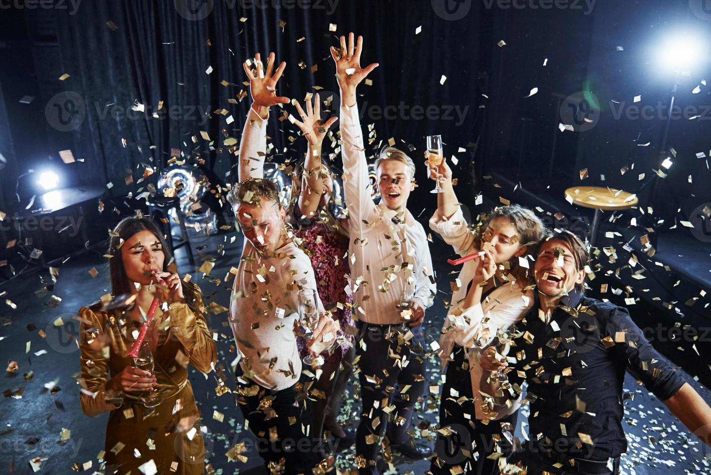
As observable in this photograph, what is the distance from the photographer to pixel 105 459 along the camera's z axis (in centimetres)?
206

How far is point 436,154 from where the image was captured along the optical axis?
2.82 meters

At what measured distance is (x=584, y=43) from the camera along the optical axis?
5.54 metres

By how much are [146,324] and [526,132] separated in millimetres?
5405

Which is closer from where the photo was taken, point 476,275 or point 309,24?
point 476,275

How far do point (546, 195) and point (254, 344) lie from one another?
4549mm

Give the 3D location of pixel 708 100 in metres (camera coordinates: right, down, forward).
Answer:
(3.03, -1.18, 4.79)

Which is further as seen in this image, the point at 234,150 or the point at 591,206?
the point at 234,150

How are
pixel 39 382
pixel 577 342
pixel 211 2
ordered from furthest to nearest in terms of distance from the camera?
pixel 211 2 → pixel 39 382 → pixel 577 342

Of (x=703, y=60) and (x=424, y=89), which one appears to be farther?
(x=424, y=89)

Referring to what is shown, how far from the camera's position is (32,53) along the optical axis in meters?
5.85

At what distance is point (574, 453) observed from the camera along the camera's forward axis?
207cm

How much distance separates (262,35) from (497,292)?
4815 millimetres

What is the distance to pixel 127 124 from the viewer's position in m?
6.38

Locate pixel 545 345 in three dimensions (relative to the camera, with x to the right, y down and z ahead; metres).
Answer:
(0.74, 0.42, 2.17)

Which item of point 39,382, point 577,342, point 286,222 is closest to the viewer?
point 577,342

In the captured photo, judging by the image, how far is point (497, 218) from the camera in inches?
97.5

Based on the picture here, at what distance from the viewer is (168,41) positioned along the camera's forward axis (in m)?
6.14

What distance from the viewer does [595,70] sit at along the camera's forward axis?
18.0ft

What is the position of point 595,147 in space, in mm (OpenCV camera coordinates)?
(2481, -927, 5766)

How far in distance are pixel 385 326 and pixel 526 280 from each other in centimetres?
74

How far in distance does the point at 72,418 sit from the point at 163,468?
5.21 feet

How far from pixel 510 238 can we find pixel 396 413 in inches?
45.7
